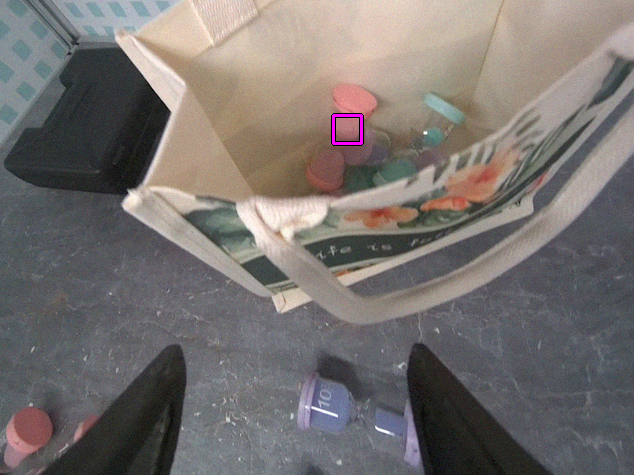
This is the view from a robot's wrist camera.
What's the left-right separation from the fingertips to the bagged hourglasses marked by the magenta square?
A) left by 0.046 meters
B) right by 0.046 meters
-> B
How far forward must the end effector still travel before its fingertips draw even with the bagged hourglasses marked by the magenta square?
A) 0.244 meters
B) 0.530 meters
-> A
